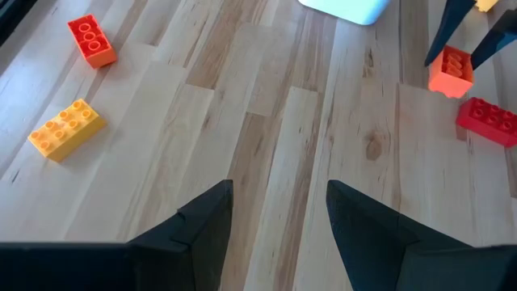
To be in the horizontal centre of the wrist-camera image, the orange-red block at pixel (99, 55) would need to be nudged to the right.
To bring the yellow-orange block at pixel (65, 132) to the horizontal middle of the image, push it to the right.
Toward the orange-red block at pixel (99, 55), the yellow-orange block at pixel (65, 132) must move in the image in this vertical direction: up.
